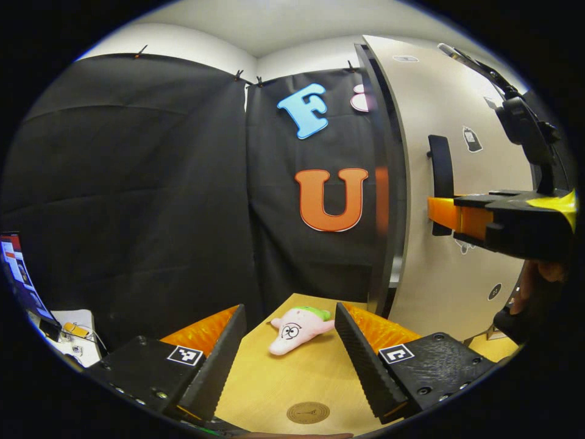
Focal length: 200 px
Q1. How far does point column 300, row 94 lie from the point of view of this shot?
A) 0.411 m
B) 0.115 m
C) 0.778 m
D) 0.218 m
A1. C

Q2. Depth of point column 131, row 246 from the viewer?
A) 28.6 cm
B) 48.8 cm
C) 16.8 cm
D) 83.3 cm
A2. B

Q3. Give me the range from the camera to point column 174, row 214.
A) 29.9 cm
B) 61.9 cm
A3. B

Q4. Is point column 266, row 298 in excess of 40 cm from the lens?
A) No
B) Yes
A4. B

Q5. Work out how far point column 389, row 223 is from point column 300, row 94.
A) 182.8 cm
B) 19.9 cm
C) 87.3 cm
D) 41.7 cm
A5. C

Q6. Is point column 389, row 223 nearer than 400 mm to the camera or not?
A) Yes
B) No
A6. A

